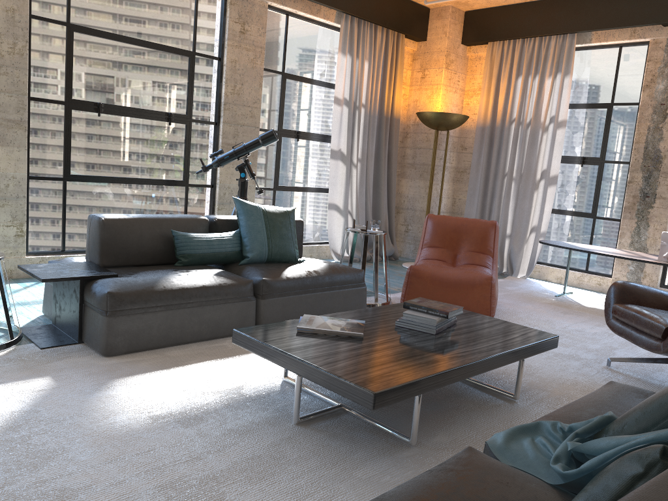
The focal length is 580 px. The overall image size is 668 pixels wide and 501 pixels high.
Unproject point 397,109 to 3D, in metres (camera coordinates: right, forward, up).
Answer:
(0.80, 7.29, 1.78)

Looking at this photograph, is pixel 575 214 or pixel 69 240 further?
pixel 575 214

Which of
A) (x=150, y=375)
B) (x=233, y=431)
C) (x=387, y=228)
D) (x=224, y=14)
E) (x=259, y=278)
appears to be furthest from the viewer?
(x=387, y=228)

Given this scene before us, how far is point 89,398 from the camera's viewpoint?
2.55m

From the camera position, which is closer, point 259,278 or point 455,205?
point 259,278

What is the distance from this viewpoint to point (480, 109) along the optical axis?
23.9 ft

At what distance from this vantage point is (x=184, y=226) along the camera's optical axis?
12.9ft

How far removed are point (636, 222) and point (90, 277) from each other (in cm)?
543

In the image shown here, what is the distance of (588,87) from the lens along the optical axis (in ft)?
21.4

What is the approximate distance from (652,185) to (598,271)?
1092mm

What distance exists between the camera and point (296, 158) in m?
6.58

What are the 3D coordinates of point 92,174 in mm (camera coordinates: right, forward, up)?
(-2092, 5022, 660)

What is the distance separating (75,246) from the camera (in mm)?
5017

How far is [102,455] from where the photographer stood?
6.86ft

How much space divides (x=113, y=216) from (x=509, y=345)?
8.10 ft

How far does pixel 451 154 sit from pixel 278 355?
5707 mm

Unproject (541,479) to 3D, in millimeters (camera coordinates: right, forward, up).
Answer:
(525, 1463, -578)

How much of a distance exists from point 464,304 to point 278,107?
3.05 metres

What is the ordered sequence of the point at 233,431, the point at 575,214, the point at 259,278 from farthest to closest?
the point at 575,214, the point at 259,278, the point at 233,431

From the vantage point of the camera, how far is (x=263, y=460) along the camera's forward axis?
2149mm

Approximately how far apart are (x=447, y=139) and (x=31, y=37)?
4335mm

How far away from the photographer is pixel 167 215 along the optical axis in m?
3.92

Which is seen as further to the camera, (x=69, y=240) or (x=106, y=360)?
(x=69, y=240)
